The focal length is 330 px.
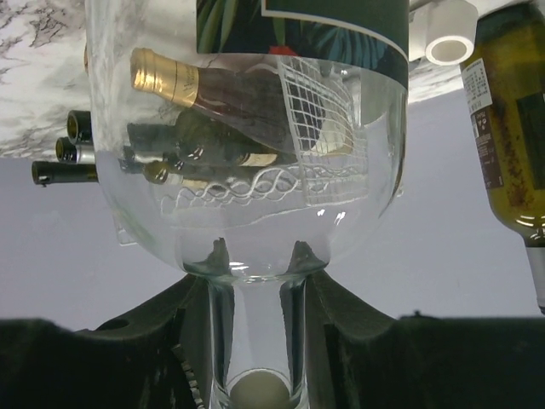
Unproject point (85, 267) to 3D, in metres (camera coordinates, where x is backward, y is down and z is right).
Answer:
(-0.576, 0.106, -0.330)

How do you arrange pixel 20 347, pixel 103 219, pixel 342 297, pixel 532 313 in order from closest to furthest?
pixel 20 347 → pixel 342 297 → pixel 532 313 → pixel 103 219

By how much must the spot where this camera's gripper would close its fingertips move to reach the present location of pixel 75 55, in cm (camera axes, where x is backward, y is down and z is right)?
(-10.8, -13.7, -15.0)

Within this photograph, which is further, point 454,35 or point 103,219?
point 103,219

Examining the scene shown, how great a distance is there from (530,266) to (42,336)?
0.406 metres

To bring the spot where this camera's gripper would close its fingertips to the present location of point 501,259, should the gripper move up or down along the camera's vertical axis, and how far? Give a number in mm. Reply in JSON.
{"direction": "down", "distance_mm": 67}

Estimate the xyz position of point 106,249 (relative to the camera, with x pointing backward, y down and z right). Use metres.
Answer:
(-0.613, 0.078, -0.311)

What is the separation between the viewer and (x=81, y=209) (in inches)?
22.97

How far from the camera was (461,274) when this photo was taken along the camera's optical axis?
1.880ft

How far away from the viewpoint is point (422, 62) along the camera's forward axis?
39.6cm

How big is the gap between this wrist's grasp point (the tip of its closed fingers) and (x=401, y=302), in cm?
56.1

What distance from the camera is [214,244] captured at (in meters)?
0.090

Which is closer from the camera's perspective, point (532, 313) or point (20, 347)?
point (20, 347)

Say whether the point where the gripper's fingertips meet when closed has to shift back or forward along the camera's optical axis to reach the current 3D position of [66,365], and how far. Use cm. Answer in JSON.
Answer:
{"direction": "back", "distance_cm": 11.5}

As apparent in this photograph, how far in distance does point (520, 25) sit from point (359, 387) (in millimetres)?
384

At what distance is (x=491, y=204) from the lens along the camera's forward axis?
33.7cm

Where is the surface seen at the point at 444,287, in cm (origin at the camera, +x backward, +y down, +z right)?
(-58.8, 14.3, 30.1)

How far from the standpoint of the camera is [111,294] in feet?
2.001

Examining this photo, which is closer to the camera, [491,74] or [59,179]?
[491,74]

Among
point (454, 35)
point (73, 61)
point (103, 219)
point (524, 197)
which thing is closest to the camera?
point (454, 35)

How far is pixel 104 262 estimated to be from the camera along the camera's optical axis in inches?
23.89

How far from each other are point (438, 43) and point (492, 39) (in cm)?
10.2

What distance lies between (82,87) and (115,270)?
40.8 centimetres

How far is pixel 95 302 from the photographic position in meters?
0.584

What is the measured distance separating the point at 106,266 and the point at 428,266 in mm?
587

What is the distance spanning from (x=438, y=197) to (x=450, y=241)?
0.080 meters

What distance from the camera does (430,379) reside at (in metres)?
0.030
